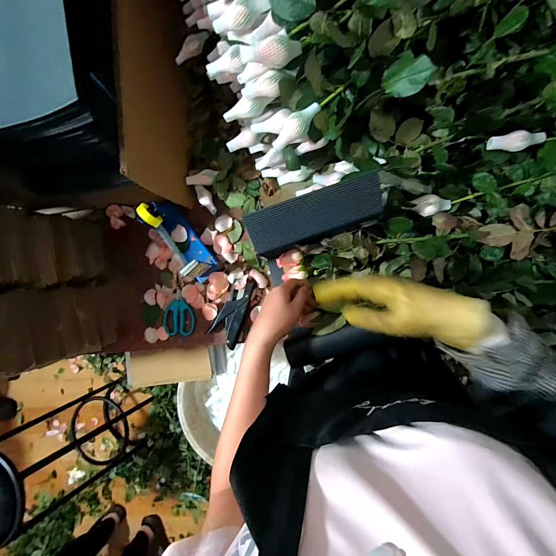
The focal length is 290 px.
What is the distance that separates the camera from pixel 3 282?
503mm

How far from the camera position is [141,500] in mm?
1610

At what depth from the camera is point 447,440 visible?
0.747 feet

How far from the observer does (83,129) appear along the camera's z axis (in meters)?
0.433

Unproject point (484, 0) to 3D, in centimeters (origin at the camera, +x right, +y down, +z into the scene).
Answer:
(26.2, -35.4, 36.9)

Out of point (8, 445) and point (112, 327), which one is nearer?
point (112, 327)

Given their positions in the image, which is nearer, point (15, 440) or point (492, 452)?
point (492, 452)

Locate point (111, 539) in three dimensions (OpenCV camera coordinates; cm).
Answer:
(-90.8, 142.6, 158.0)

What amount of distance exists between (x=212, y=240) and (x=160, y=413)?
3.858 ft

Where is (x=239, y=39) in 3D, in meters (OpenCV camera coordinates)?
(-0.061, -0.378, 0.458)

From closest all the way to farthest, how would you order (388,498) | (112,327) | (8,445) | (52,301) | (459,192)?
1. (388,498)
2. (459,192)
3. (52,301)
4. (112,327)
5. (8,445)

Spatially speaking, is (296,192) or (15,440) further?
(15,440)

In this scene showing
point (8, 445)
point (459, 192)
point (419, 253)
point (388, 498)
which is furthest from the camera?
point (8, 445)

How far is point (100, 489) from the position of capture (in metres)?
1.579

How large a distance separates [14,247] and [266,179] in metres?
0.504

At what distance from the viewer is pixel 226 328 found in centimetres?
66.1

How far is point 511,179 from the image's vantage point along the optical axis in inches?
19.21

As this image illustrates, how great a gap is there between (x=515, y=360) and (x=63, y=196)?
82.3cm

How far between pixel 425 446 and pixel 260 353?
23.9 centimetres

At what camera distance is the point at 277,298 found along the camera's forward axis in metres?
0.450

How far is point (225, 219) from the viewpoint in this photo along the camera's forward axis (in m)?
0.677

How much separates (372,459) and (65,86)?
0.538 meters

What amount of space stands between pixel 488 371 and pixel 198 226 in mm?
623
